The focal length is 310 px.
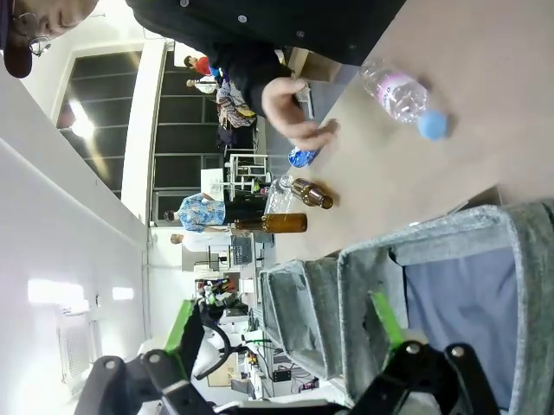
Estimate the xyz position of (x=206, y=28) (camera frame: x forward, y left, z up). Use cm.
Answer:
(46.7, 12.3, 32.1)

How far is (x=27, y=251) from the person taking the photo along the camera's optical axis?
1.94 meters

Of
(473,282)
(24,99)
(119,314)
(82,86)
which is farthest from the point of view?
(82,86)

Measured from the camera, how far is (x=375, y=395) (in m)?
0.08

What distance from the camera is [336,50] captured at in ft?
1.69

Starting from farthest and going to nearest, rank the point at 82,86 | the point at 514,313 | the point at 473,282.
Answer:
1. the point at 82,86
2. the point at 473,282
3. the point at 514,313

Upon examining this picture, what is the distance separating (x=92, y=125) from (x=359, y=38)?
244.53 inches

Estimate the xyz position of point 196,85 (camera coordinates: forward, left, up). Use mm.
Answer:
(5681, 1593, 2545)

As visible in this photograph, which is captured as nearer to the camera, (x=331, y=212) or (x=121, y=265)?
(x=331, y=212)

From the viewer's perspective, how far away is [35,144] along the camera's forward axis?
6.727 ft

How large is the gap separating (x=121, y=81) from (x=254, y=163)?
3.32 meters

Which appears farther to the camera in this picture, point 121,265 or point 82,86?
point 82,86

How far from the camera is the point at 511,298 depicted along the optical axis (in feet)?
0.72

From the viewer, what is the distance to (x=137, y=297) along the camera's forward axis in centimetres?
508.1

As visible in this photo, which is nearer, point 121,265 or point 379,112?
point 379,112

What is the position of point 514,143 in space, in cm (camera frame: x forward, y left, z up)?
(21.8, -21.4, 6.3)

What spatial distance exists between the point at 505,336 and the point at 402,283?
181mm

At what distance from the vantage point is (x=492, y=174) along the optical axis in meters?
0.25

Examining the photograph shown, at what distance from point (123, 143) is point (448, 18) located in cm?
617.5

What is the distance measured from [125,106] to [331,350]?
631.5 cm

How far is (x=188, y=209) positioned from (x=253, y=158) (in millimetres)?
1536

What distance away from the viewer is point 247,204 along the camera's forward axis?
4.93 m

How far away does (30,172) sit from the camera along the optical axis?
204.1 centimetres
